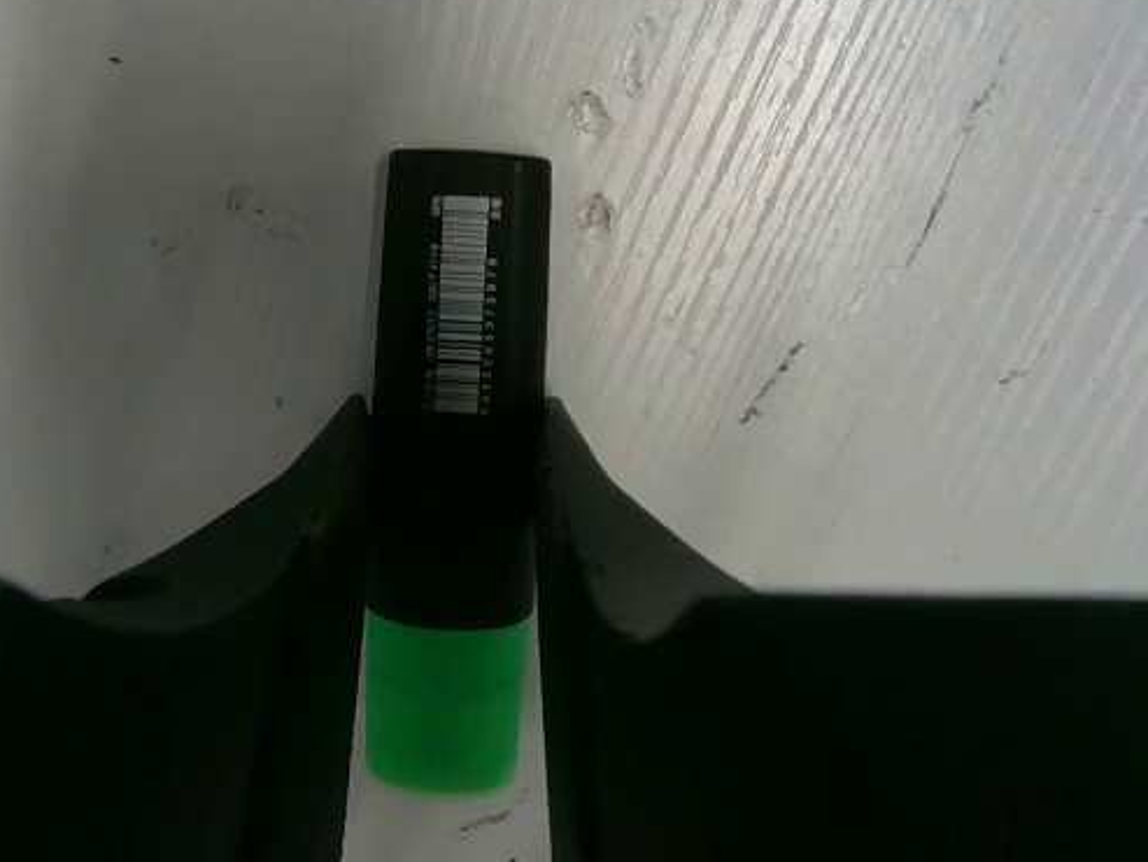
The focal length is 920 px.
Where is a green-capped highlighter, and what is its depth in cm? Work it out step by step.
Position in the image: (462, 301)
Opposite edges: (441, 793), (469, 153)
Size in pixels = √((469 - 441)² + (793 - 153)²) = 641 px
Real size ≈ 9.8 cm
Depth = focal length · real size / size in pixels = 920 · 9.8 / 641 = 14.1 cm
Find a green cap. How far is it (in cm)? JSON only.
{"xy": [441, 686], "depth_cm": 13.8}
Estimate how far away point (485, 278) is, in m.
0.131
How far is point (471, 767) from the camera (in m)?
0.141
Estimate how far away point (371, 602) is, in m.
0.138
